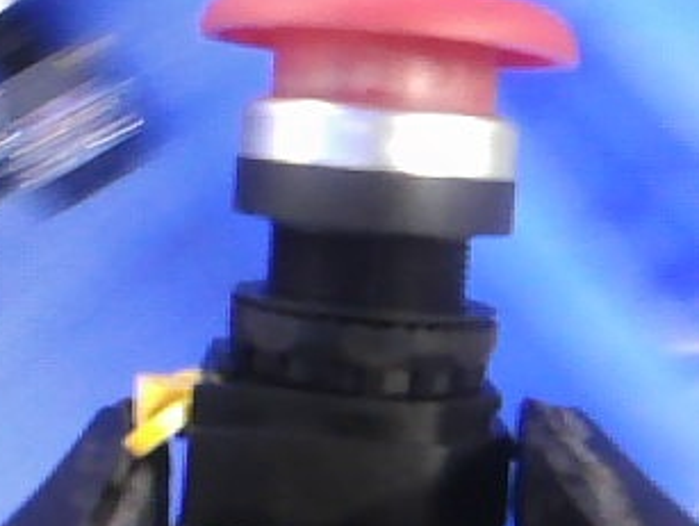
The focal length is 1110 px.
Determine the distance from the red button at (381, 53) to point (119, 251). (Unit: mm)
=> 282
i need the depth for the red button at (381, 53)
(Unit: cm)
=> 10
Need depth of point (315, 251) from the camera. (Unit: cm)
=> 11
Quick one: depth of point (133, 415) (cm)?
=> 11
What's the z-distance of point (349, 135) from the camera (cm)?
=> 10
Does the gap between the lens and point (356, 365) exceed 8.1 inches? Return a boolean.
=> false
